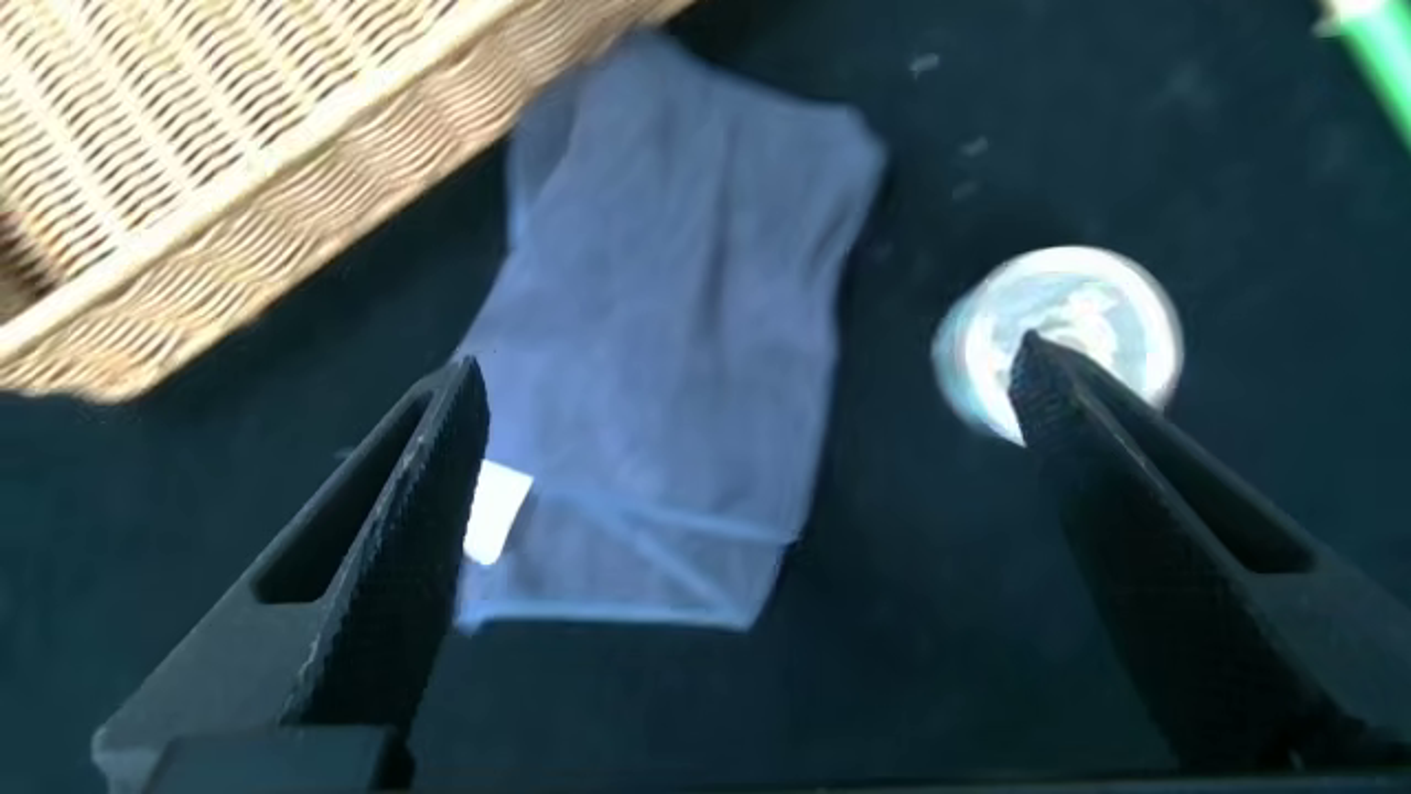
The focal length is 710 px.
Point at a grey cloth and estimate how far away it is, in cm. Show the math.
Location: (693, 179)
Edges: (593, 619), (711, 69)
Size in pixels = √((711 - 593)² + (619 - 69)²) = 563 px
True size ≈ 20.4 cm
Depth = focal length · true size / size in pixels = 710 · 20.4 / 563 = 25.7 cm
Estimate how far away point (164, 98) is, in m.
0.27
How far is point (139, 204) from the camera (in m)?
0.27
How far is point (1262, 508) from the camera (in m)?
0.08
